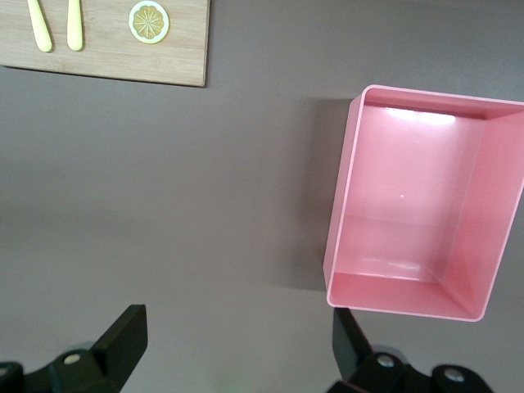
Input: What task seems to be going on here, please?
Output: Possibly picking up or moving a container
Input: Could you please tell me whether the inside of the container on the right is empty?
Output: Yes, it's empty.
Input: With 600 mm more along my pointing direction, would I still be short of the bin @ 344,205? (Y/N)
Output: N
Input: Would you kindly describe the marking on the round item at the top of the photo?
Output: It looks like a citrus slice, with yellow-green segments spreading from the center inside a pale rim.
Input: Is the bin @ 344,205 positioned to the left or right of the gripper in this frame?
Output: right
